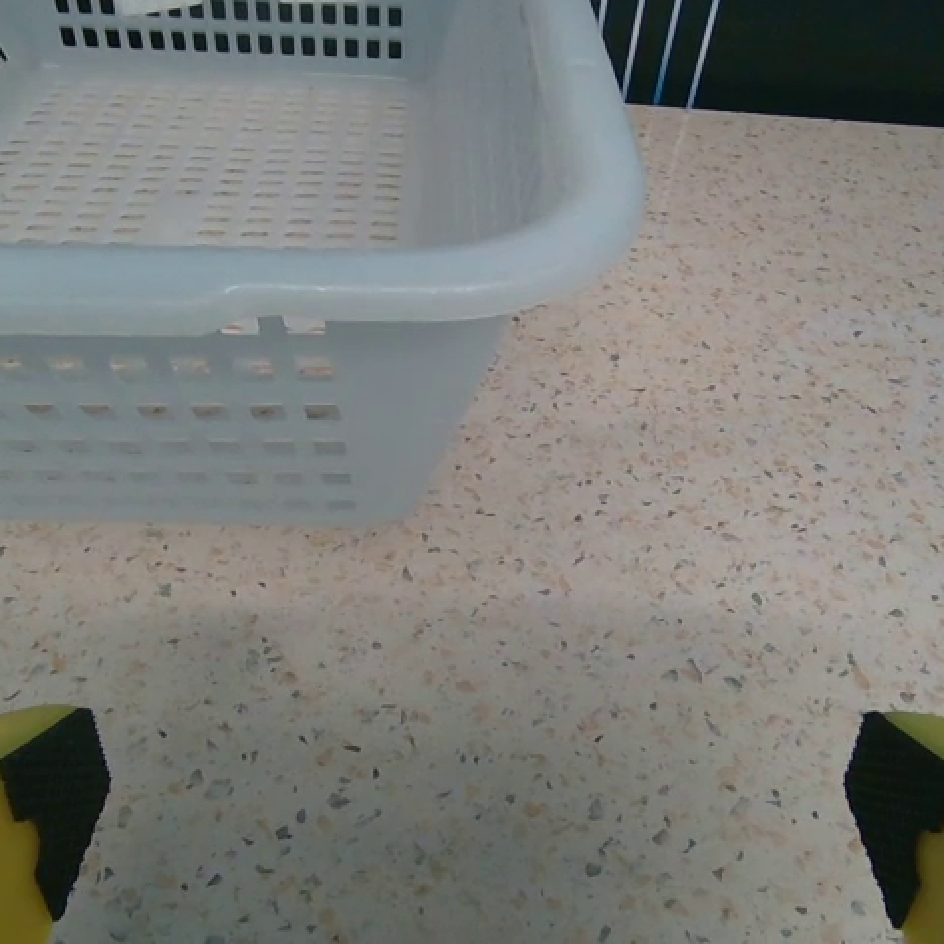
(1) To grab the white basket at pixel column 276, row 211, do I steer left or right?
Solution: left
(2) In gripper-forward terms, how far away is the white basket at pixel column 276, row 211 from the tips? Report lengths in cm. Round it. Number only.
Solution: 25
